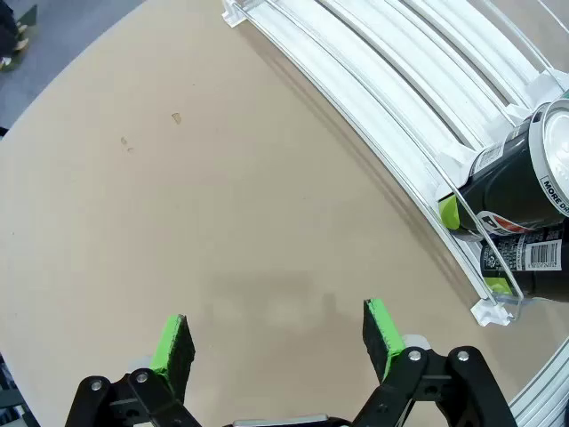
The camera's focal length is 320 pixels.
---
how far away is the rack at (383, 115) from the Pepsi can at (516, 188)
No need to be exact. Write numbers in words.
fifteen centimetres

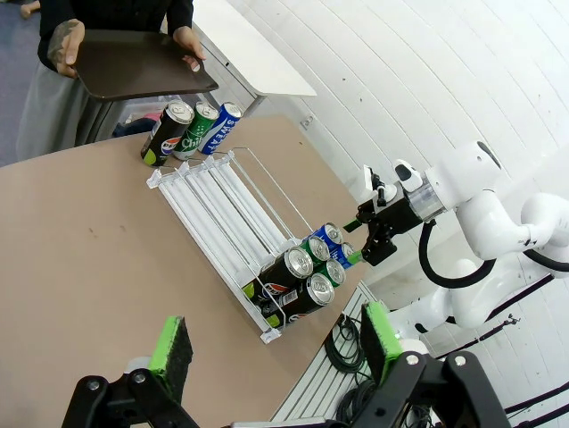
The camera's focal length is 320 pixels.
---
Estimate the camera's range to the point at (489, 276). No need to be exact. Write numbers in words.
seventy-seven centimetres

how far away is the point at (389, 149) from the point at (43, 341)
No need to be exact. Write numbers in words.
one hundred ninety-eight centimetres

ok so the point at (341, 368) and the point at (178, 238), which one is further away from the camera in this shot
the point at (341, 368)

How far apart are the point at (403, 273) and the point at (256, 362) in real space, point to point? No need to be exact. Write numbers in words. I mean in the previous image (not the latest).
fourteen centimetres

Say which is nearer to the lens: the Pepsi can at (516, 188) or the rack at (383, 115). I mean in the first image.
the Pepsi can

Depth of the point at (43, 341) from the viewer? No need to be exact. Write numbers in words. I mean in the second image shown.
thirty-two centimetres

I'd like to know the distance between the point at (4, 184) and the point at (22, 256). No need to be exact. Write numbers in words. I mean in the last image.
thirteen centimetres

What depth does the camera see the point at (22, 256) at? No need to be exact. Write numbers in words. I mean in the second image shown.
thirty-five centimetres

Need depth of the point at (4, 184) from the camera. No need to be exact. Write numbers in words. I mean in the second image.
thirty-seven centimetres

